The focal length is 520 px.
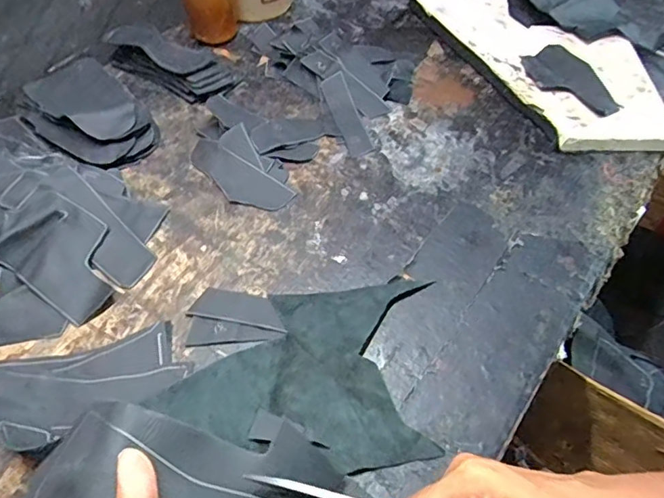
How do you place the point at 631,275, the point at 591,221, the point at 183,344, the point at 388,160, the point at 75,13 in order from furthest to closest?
1. the point at 631,275
2. the point at 75,13
3. the point at 388,160
4. the point at 591,221
5. the point at 183,344

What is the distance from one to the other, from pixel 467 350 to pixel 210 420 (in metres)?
0.21

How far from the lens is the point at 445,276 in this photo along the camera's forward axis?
1.571 ft

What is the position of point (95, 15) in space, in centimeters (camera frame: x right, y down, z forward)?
(-29.7, -29.5, 67.2)

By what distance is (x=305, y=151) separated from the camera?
1.889 feet

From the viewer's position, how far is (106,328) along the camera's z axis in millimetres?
451

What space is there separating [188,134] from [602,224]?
0.45m

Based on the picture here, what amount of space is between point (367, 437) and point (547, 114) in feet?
1.39

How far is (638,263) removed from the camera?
78.2 centimetres

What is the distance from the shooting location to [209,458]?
8.79 inches

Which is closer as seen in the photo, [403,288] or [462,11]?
[403,288]

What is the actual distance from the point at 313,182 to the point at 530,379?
28.7cm

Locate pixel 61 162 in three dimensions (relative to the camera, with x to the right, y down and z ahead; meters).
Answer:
(-0.258, -0.084, 0.515)

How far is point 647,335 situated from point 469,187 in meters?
0.38

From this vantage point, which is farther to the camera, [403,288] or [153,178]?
[153,178]

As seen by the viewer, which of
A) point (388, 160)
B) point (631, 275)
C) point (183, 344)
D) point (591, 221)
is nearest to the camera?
point (183, 344)

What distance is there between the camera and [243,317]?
0.45 m

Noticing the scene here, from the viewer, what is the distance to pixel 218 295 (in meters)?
0.47

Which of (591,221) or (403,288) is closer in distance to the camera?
(403,288)

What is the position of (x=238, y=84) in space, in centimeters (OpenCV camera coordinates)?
(-11.4, -20.3, 64.8)

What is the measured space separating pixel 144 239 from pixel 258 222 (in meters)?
0.11

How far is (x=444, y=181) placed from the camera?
55.1 cm

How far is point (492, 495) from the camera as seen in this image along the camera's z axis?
0.863 ft
